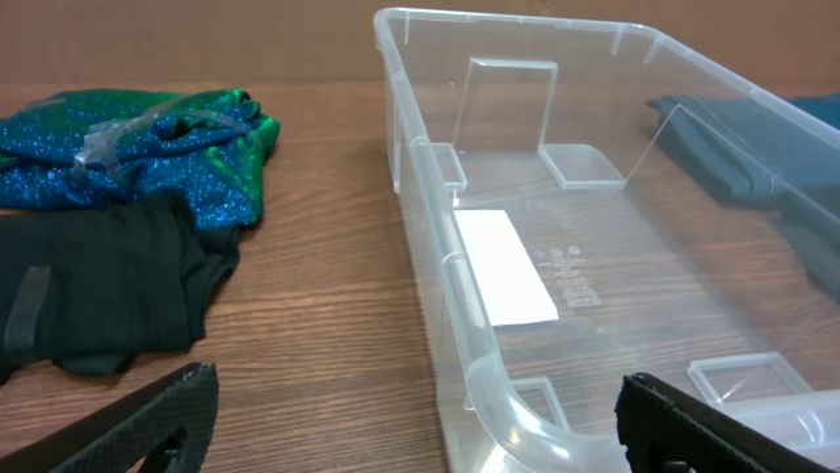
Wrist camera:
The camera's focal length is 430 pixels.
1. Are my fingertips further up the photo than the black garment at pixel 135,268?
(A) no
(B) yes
(A)
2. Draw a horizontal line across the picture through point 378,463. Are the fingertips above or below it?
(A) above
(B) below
(A)
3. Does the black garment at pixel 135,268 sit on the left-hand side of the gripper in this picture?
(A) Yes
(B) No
(A)
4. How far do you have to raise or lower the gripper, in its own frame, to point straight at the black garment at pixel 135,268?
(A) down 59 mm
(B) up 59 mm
(A)
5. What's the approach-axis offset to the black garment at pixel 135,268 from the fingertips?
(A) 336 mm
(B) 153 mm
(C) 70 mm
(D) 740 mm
(B)
